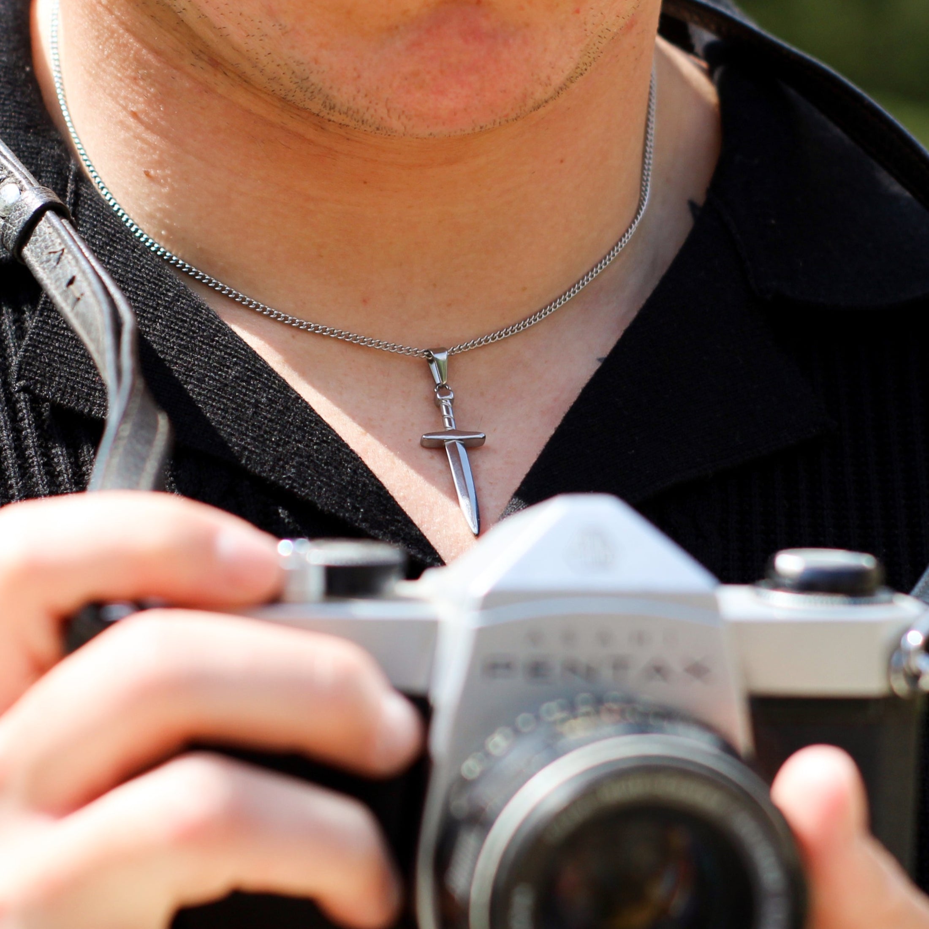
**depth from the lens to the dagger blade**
That's 39 cm.

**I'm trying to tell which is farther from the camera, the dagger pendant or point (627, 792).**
The dagger pendant is deeper.

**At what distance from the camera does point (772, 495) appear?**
Estimated at 40 cm.

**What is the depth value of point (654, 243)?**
45 cm.

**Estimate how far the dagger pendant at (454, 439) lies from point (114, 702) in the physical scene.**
Close to 13 cm.

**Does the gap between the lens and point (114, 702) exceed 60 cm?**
No

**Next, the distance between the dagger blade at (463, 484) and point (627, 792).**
Straight line: 12 cm.

